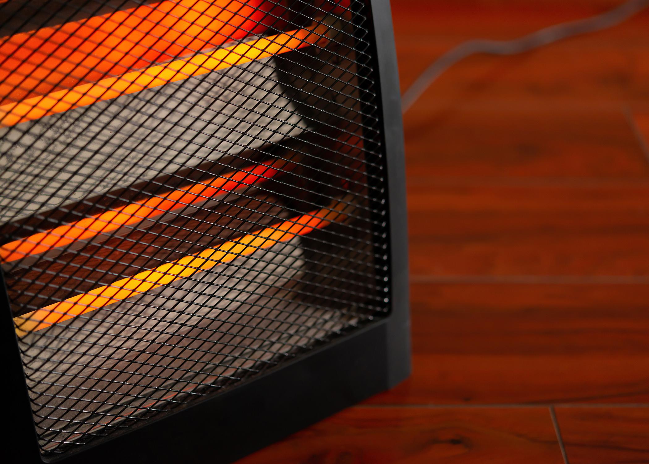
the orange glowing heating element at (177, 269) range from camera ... 50.1 centimetres
